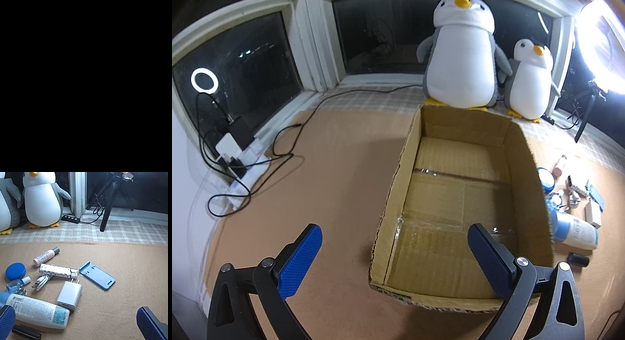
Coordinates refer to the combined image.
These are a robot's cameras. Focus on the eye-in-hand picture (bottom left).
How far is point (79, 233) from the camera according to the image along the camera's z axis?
437 millimetres

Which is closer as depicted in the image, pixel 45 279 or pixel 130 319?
pixel 130 319

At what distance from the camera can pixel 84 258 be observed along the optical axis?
1.163ft

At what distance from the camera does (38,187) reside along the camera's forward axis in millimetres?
378

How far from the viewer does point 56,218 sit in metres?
0.46

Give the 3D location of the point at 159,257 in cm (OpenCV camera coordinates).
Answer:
(21.3, 0.2, 36.5)

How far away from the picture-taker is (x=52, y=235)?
0.43 metres

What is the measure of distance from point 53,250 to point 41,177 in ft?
0.73

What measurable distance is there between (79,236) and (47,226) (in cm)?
12.7

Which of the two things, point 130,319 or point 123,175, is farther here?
point 123,175

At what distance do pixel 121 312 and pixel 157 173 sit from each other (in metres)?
0.51

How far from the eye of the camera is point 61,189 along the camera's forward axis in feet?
1.37

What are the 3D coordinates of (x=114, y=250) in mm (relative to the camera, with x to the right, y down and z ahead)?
(81, -15, 379)

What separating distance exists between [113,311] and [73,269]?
0.407 feet

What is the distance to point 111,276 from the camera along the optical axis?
0.31 metres

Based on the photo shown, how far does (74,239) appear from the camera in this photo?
16.37 inches

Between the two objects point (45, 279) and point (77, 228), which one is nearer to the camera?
point (45, 279)
